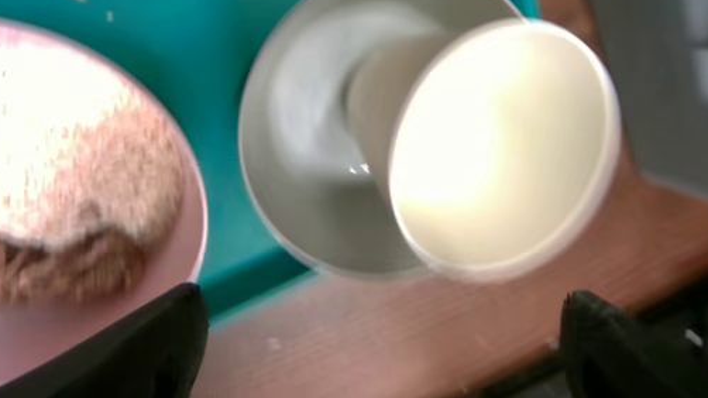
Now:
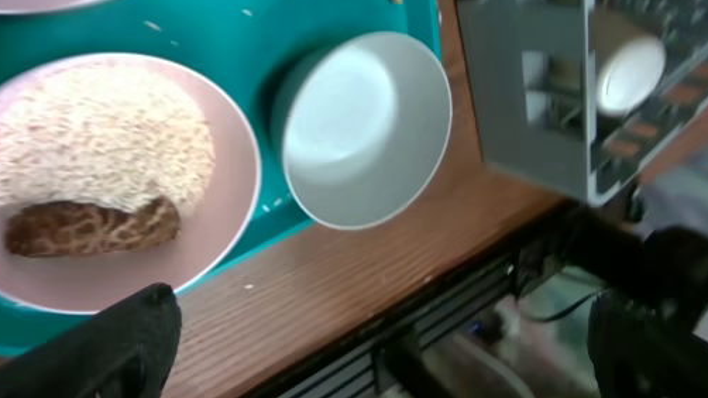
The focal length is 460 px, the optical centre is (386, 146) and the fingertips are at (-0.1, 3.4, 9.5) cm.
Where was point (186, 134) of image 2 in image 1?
[136, 140]
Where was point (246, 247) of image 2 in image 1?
[251, 294]
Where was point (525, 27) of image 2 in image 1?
out of view
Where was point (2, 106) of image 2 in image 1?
out of view
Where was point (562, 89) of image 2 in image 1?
out of view
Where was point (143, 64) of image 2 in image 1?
[57, 44]
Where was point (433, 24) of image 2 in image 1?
out of view
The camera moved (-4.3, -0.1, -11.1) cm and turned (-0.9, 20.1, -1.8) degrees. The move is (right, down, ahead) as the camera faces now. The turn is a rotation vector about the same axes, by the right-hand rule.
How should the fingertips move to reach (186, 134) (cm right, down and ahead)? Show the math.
Match in image 1: (136, 140)
Lens distortion: small
Without the rotation = (136, 140) rotated by (0.9, -20.1, 1.8) degrees = (-136, 116)
Shift in x = -136 - 186 = -322 px
Pixels from centre = -136 - 386 = -522 px
Depth = (focal length * move right - pixels from centre * move ahead) / shift = (460 * (-4.3) - (-522) * (-11.1)) / (-322) = (-1978 - 5794.2) / (-322) = -7772.2 / (-322) = 24.1 cm
Right of the camera = (x - centre x) * depth / focal length = (186 - 386) * 24.1 / 460 = -10.5 cm
Down from the camera = (y - centre y) * depth / focal length = (134 - 146) * 24.1 / 460 = -0.6 cm
Offset = (right, down, depth) - fingertips = (-10.5, -0.6, 24.1) - (-0.1, 3.4, 9.5) = (-10.4, -4.0, 14.6) cm
Between the fingers? no
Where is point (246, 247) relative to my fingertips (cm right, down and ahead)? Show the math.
Match in image 1: (251, 294)
Lens distortion: small
Without the rotation = (251, 294) rotated by (0.9, -20.1, 1.8) degrees = (42, 306)
Shift in x = 42 - 246 = -204 px
Pixels from centre = 42 - 386 = -344 px
Depth = (focal length * move right - pixels from centre * move ahead) / shift = (460 * (-4.3) - (-344) * (-11.1)) / (-204) = (-1978 - 3818.4) / (-204) = -5796.4 / (-204) = 28.4 cm
Right of the camera = (x - centre x) * depth / focal length = (246 - 386) * 28.4 / 460 = -8.6 cm
Down from the camera = (y - centre y) * depth / focal length = (247 - 146) * 28.4 / 460 = 6.2 cm
Offset = (right, down, depth) - fingertips = (-8.6, 6.2, 28.4) - (-0.1, 3.4, 9.5) = (-8.5, 2.8, 18.9) cm
Between the fingers? no
